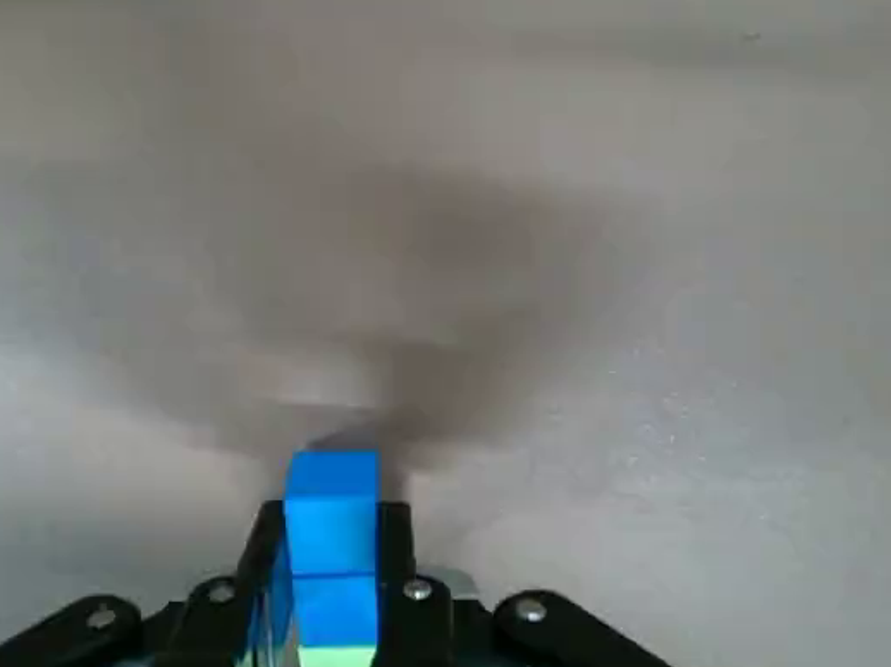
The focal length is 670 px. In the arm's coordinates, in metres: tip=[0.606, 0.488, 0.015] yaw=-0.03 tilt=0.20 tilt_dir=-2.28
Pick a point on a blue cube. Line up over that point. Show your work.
Blue cube: at (332, 526)
Going straight down, the gripper lands at: (340, 530)
Gap right in the picture ~ 0.002 m
Gap up in the picture ~ 0.012 m
Picture right, in the arm's axes = (cos(yaw), sin(yaw)) = (cos(-0.03), sin(-0.03)) = (1.000, -0.030)
Picture up, in the arm's axes = (-sin(yaw), cos(yaw)) = (0.030, 1.000)
Move = gap right * picture right + gap up * picture up = 0.002 * (1.000, -0.030) + 0.012 * (0.030, 1.000) = (0.002, 0.012) m
Target = tip + move = (0.606, 0.488) + (0.002, 0.012) = (0.608, 0.500) m
Distance to move = sqrt(0.002**2 + 0.012**2) = 0.012 m
Already lined up (within 0.02 m)? 0.012 < 0.02, so yes
